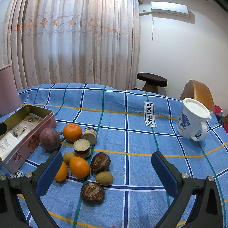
Distance from the stool at x=151, y=81 to the spot at pixel x=166, y=57? [millimetres]
approximately 786 mm

Distance from the white lidded mug at x=192, y=119 to the purple round fruit at x=50, y=139? [millimetres]
approximately 346 mm

Distance from the pink metal tin at x=35, y=140 to the spot at pixel x=186, y=64? [millimetres]
approximately 2560 mm

Distance from the spot at pixel x=65, y=175 to the spot at pixel x=70, y=205? [millimetres]
approximately 55 mm

Distance from the spot at pixel x=88, y=147 to the spot at pixel x=68, y=80? [millimetres]
approximately 1218 mm

If you measured from the camera, would the purple round fruit at x=50, y=139 or the spot at pixel x=68, y=80 be closer?
the purple round fruit at x=50, y=139

From this vantage point, how far off is the white lidded mug at x=192, y=119? [millimetres]
approximately 235 mm

does the pink metal tin at x=35, y=140 exceed 81 mm in distance from the camera
yes

